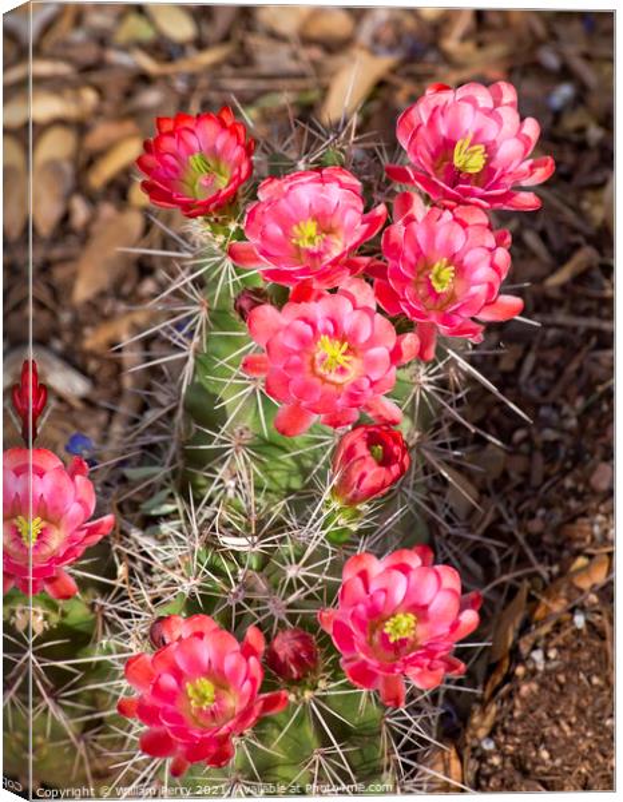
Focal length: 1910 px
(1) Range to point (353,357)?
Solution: around 71.4cm
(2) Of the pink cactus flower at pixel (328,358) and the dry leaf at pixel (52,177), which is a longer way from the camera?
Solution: the dry leaf
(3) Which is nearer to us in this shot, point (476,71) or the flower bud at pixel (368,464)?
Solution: the flower bud at pixel (368,464)
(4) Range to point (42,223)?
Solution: around 105.0cm
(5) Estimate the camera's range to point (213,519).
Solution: around 76.9cm
